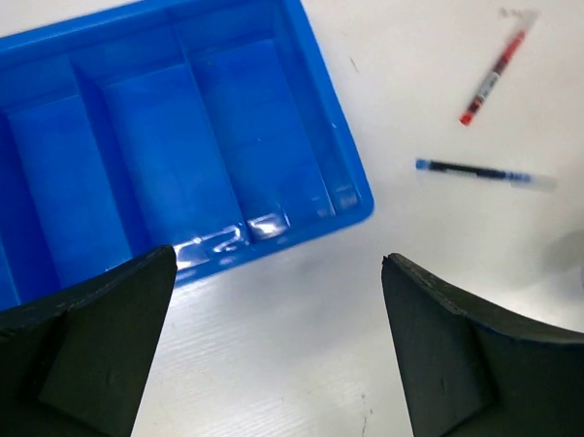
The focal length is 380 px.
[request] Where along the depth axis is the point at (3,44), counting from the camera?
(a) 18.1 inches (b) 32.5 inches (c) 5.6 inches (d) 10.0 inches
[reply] d
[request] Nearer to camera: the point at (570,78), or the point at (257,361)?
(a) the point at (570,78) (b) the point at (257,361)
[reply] b
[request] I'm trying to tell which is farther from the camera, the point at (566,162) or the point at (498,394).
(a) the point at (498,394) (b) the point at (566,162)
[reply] b
